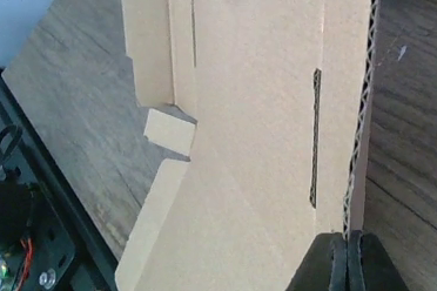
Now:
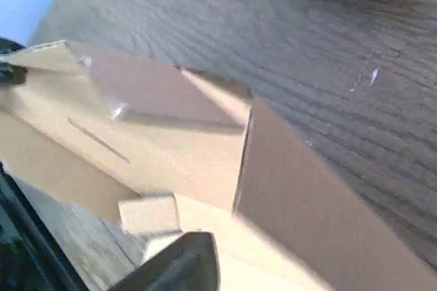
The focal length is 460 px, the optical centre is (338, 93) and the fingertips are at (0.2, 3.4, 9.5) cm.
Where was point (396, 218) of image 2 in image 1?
[413, 190]
